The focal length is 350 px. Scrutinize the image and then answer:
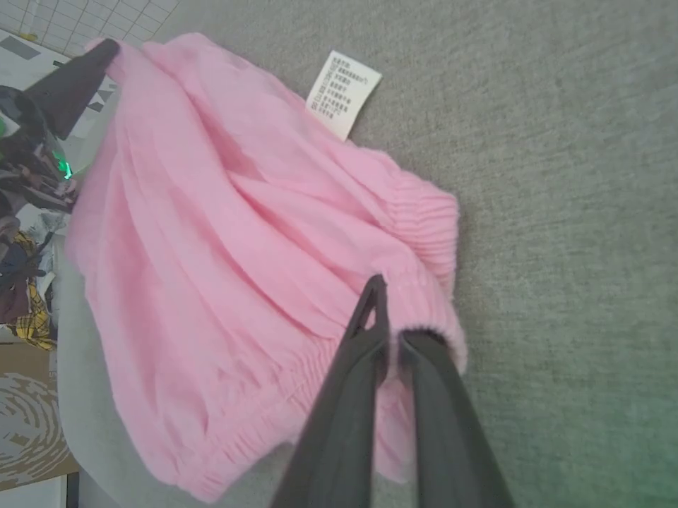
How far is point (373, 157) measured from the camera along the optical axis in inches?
4.38

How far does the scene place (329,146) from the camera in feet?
0.395

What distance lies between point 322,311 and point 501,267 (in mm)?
55

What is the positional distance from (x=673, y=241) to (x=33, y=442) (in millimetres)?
1915

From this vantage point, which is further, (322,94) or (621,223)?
(322,94)

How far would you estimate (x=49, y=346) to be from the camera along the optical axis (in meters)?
1.333

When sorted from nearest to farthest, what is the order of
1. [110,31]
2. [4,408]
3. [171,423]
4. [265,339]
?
[265,339] → [171,423] → [110,31] → [4,408]

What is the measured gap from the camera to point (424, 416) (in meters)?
0.064

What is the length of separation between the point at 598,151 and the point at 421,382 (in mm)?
67

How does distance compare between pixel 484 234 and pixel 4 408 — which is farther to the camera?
pixel 4 408

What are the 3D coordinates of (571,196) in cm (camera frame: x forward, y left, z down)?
(7.8, -5.6, -1.4)

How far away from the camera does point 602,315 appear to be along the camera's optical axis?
7.3cm

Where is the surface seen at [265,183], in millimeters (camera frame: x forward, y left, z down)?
(132, 27, -26)

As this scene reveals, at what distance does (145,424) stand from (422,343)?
14.6cm

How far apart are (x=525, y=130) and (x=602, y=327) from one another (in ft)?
0.173

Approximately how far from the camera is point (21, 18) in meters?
0.920

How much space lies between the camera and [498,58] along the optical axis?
0.094 metres

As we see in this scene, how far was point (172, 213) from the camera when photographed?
0.540 feet

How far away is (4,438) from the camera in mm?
1307

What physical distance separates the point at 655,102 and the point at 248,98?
5.44 inches

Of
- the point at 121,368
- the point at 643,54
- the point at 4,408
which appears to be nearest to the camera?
the point at 643,54

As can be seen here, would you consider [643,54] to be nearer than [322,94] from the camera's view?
Yes

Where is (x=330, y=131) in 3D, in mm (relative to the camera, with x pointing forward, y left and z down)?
(130, 3, -45)
